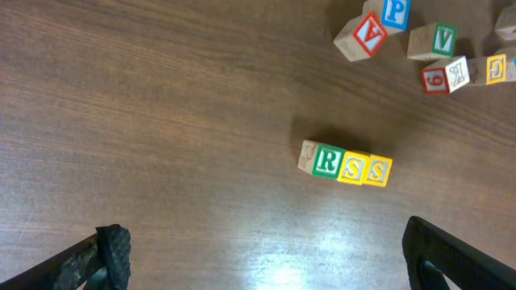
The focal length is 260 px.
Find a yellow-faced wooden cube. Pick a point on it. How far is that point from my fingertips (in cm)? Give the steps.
Where the fingertips would meet: pixel (255, 238), depth ≈ 9.5 cm
Yellow-faced wooden cube: pixel (355, 163), depth ≈ 25.8 cm
Ahead = object depth - fingertip depth = 25.8 - 9.5 = 16.3 cm
Right of the fingertips ≈ 9.7 cm
Down from the fingertips ≈ -1.6 cm
Distance = √(ahead² + right² + down²) = √(16.3² + 9.7² + (-1.6)²) = 19.0 cm
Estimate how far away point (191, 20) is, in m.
0.224
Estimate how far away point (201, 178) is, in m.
0.247
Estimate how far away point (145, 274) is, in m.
0.246
